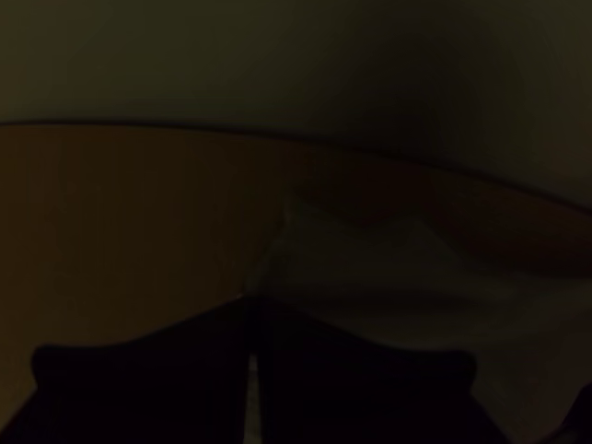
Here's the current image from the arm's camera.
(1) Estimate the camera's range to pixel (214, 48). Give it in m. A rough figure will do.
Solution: Approx. 0.22 metres.
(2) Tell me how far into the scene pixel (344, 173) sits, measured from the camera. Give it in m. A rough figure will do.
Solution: Approx. 0.29 metres.
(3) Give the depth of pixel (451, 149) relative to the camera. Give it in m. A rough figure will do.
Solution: Approx. 0.33 metres.
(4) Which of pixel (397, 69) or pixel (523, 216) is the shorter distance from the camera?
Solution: Pixel (397, 69).
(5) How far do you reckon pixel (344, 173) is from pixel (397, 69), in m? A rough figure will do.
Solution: Approx. 0.11 metres.
